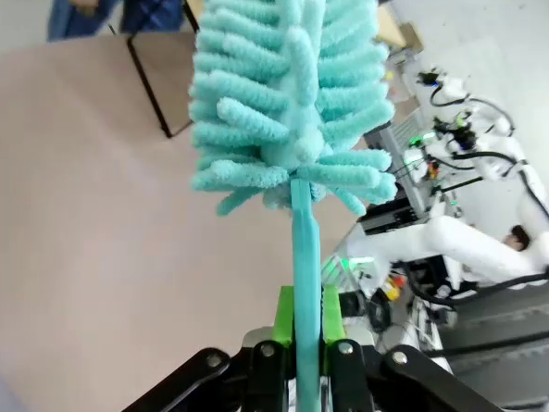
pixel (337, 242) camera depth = 84.8cm
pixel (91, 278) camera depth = 38.3cm
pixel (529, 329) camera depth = 272.3cm
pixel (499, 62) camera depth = 265.7cm
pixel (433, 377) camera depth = 7.9cm
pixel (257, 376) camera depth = 8.8cm
